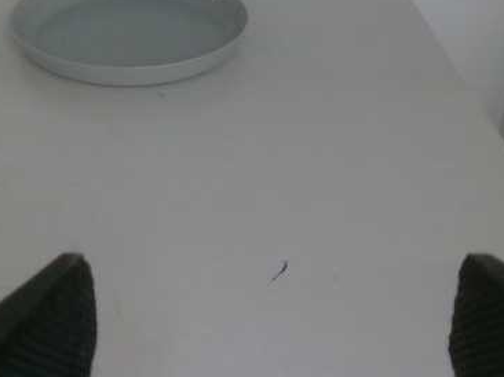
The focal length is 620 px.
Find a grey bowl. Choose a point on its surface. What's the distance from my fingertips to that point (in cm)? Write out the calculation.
Where the fingertips would meet: pixel (280, 293), depth: about 11.9 cm
Grey bowl: pixel (121, 28), depth: about 52.2 cm
Ahead = object depth - fingertip depth = 52.2 - 11.9 = 40.3 cm
Right of the fingertips: about -11.0 cm
Down from the fingertips: about -11.5 cm
Total distance = sqrt(ahead^2 + right^2 + down^2) = sqrt(40.3^2 + (-11.0)^2 + (-11.5)^2) = 43.3 cm
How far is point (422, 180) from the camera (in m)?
0.374
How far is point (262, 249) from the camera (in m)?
0.322
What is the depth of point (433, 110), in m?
0.438
